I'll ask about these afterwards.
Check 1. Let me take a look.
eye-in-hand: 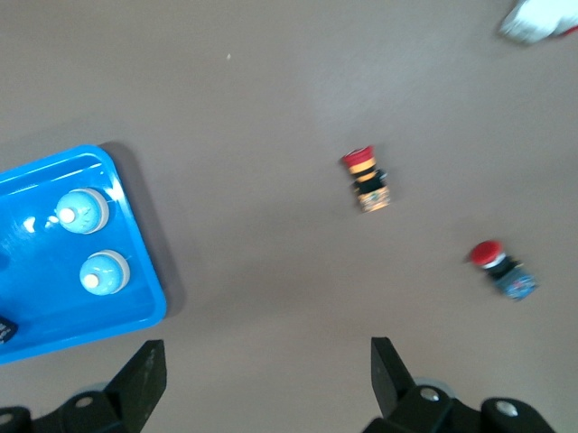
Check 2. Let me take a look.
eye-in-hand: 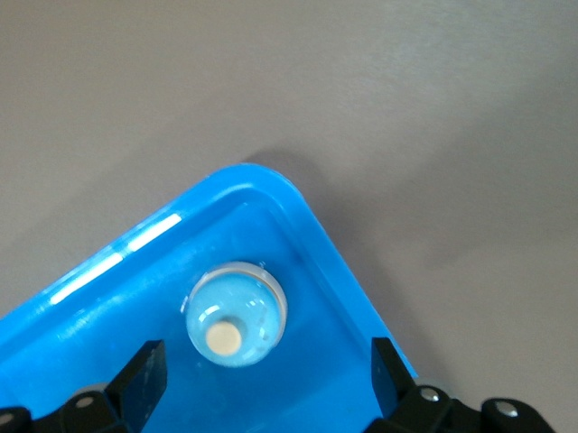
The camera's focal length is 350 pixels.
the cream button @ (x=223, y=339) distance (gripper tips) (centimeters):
4.3
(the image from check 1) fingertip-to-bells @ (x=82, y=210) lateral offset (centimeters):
26.3 to the left
